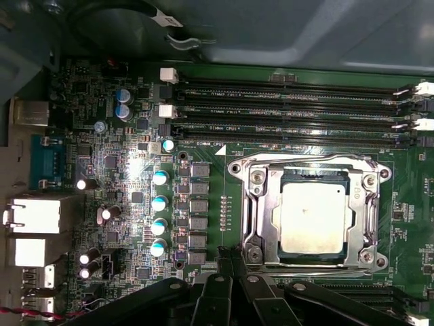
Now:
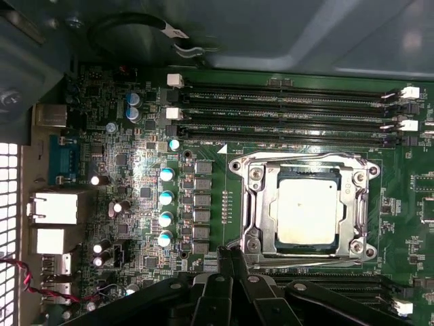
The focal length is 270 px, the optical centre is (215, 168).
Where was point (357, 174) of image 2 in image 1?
[367, 178]
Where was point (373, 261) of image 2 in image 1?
[384, 271]
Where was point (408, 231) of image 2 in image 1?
[422, 239]
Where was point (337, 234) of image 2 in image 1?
[345, 243]
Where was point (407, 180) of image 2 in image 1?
[421, 184]
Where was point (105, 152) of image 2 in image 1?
[93, 153]
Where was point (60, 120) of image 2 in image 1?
[41, 118]
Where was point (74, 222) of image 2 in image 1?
[57, 231]
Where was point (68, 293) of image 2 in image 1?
[51, 308]
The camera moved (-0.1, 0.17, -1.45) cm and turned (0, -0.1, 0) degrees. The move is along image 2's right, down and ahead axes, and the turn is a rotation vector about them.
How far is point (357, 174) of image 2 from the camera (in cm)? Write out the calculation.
In image 1: (367, 178)
Lens distortion: small
Without the rotation = (367, 178) rotated by (0, 0.1, 0) degrees = (368, 178)
Disparity in x = 368 - 357 = 11 px
Pixels from centre = 368 - 215 = 153 px
Depth = (focal length * move right - pixels from centre * move ahead) / disparity = (270 * (-0.1) - 153 * (-1.45)) / 11 = (-27 - (-221.85)) / 11 = 194.85 / 11 = 17.7 cm
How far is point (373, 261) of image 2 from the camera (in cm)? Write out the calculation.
In image 1: (384, 271)
Lens distortion: small
Without the rotation = (384, 271) rotated by (0, 0.1, 0) degrees = (385, 271)
Disparity in x = 385 - 373 = 12 px
Pixels from centre = 385 - 215 = 170 px
Depth = (focal length * move right - pixels from centre * move ahead) / disparity = (270 * (-0.1) - 170 * (-1.45)) / 12 = (-27 - (-246.5)) / 12 = 219.5 / 12 = 18.3 cm
